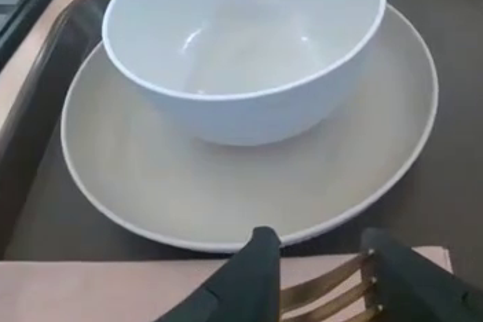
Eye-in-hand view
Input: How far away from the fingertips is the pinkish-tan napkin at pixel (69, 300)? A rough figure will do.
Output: Looks like 0.17m.
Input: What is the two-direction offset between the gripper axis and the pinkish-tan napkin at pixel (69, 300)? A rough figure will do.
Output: You'd move 0.12m left and 0.08m down.
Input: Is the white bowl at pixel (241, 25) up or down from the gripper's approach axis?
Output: Move up.
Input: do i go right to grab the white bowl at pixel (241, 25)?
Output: Nope
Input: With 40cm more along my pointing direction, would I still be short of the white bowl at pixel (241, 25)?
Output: Nope
